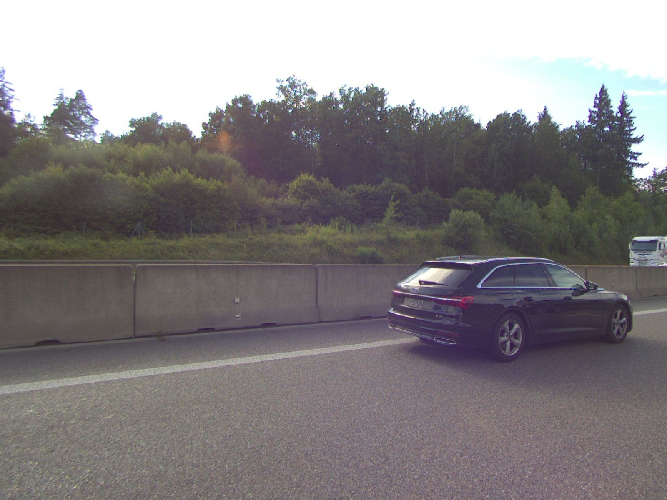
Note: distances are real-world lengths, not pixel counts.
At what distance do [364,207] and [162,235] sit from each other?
23406mm

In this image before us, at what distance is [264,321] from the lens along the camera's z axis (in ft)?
26.7

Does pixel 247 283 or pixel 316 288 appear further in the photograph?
pixel 316 288

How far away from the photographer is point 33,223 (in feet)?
96.5

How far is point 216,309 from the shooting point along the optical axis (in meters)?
7.67

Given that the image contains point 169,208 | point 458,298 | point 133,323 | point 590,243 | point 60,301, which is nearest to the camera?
point 458,298

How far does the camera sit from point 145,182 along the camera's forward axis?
34416 mm

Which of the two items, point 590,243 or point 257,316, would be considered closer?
point 257,316

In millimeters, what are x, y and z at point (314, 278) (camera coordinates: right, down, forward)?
(-416, 585, 8783)

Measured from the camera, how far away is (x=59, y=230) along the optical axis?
28703 mm

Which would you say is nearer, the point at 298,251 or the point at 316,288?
the point at 316,288

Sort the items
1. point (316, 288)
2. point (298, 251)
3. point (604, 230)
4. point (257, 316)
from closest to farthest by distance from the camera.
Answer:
1. point (257, 316)
2. point (316, 288)
3. point (298, 251)
4. point (604, 230)

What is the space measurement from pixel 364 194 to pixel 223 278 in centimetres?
4243

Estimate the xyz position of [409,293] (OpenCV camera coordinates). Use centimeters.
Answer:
(110, 61, 595)

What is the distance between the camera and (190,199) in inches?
1459

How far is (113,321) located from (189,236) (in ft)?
76.9

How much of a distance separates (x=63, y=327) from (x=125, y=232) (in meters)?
29.8

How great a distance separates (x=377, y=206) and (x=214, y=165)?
25064 millimetres

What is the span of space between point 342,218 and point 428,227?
9058mm

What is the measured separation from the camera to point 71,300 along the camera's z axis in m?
6.54

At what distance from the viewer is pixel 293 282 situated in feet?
28.0

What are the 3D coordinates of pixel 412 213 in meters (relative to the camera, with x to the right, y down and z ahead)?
(9.87, -4.27, 50.82)

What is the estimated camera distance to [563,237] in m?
51.5
